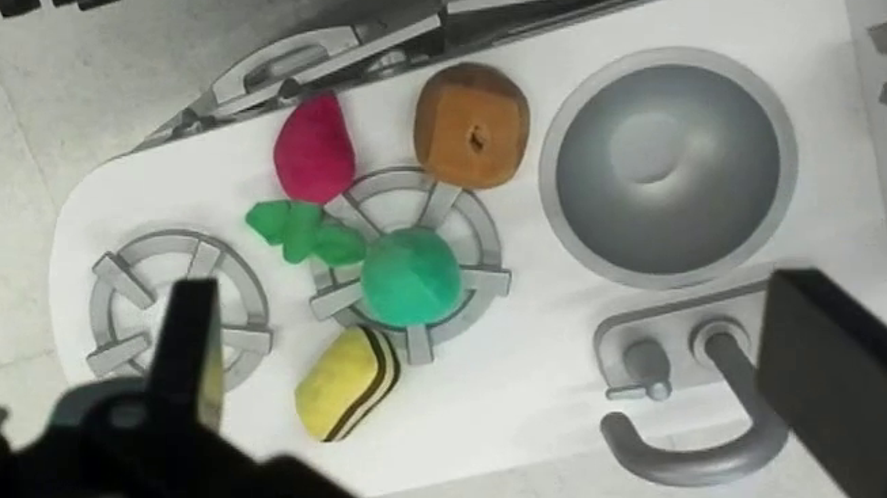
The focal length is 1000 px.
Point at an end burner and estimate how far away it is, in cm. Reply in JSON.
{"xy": [127, 280], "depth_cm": 72.4}
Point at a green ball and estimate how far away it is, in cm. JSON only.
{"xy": [412, 276], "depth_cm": 63.6}
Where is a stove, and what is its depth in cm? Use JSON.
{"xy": [501, 418], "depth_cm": 71.4}
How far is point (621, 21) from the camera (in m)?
0.64
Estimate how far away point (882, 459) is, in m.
0.13
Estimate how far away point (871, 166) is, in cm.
64.2
